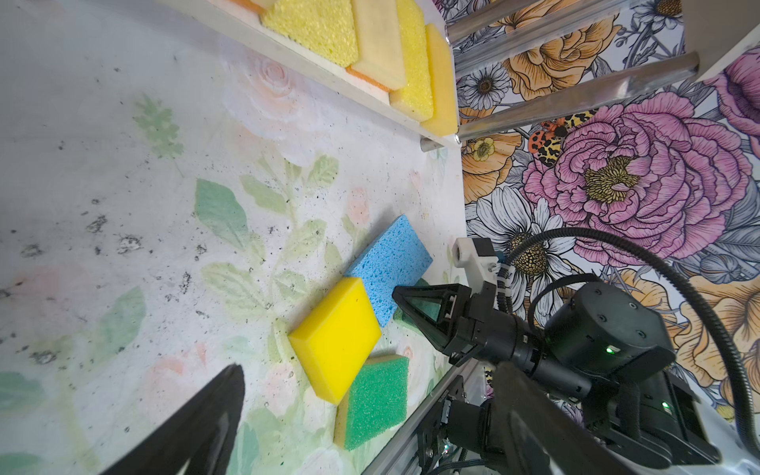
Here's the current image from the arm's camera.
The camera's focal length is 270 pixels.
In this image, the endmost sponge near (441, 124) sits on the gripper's right.
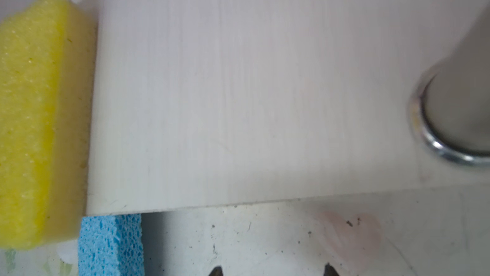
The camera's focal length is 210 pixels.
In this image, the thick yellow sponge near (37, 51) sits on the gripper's left.
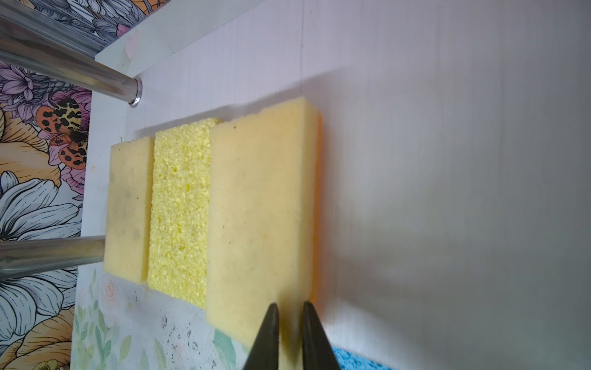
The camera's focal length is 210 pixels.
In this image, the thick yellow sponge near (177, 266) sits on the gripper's left.
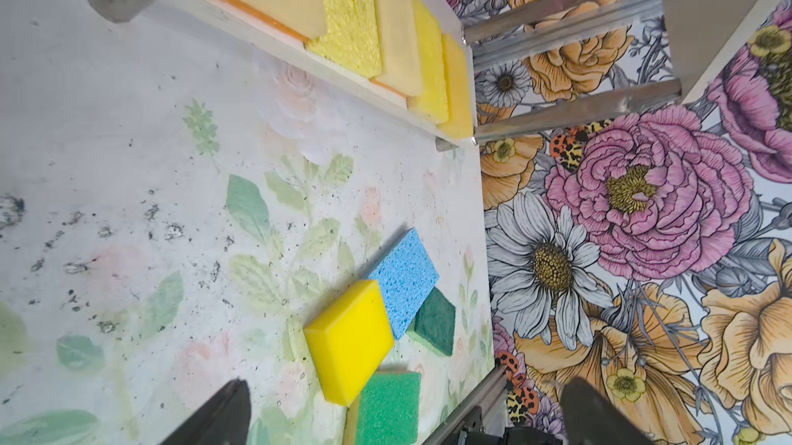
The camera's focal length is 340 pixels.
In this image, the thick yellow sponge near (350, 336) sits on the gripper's left.
